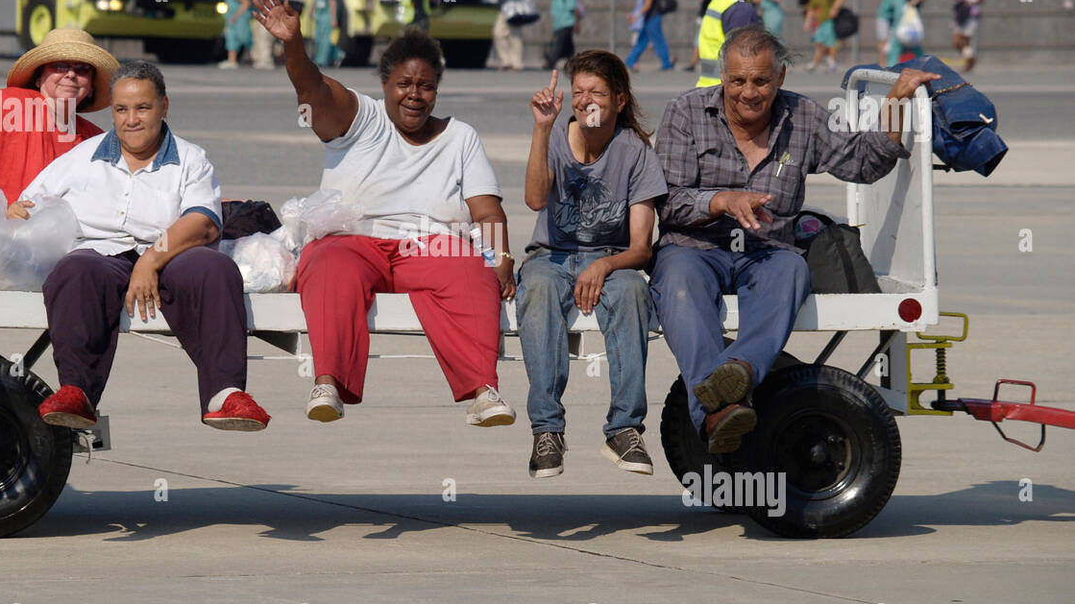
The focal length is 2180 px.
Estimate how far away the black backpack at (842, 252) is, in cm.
676.6
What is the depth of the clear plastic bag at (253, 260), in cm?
664.5
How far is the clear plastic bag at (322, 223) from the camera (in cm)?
681.6
